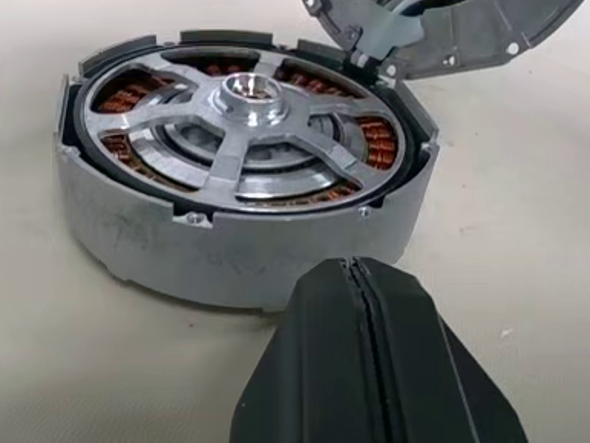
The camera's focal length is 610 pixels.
closer: the surface at x=339, y=118 or the surface at x=160, y=288: surface at x=160, y=288
estimated depth of the surface at x=302, y=141 (centimetres): 14.3
real distance the surface at x=402, y=25 to the surface at x=181, y=302 (centimetres): 9.4
camera range to the surface at x=402, y=25 (centimetres): 16.3
camera depth of the surface at x=181, y=302 (centimetres): 13.9
Euclidean the surface at x=68, y=281–the surface at x=339, y=118 (centimetres): 7.8
